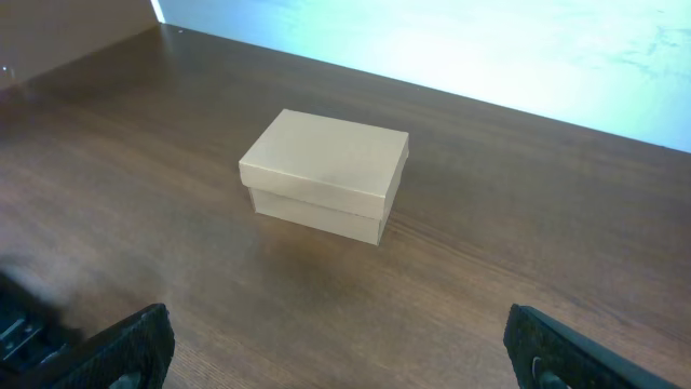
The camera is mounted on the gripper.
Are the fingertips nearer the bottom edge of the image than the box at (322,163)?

Yes.

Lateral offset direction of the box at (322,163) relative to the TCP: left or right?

Left.

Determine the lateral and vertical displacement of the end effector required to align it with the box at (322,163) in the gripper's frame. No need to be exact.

1 inch left, 3 inches down.

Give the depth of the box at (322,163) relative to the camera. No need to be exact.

Roughly 18 inches.

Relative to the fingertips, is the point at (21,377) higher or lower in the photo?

The point at (21,377) is lower in the photo.

